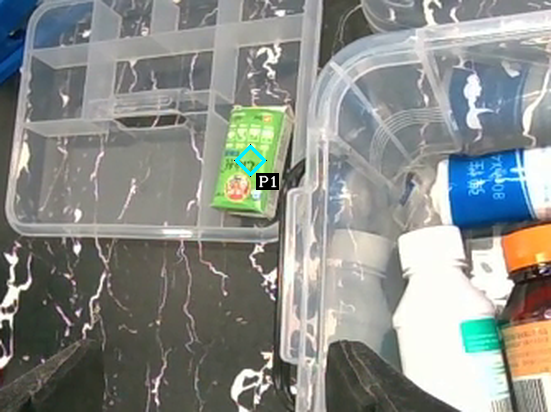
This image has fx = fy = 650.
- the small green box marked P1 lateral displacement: Right: 0.5 in
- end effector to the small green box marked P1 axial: 7.4 in
